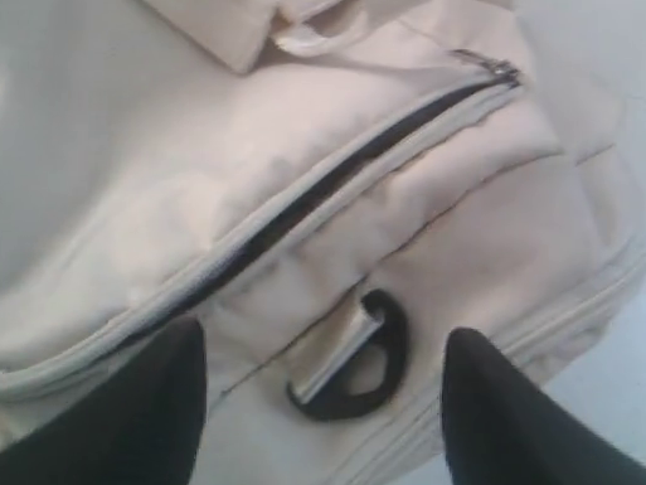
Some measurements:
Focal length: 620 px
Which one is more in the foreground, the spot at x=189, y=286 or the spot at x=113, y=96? spot at x=189, y=286
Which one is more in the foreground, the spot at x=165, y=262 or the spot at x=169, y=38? spot at x=165, y=262
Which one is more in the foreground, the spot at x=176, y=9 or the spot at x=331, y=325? spot at x=331, y=325
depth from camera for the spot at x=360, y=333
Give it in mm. 208
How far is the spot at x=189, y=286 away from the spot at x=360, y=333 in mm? 59
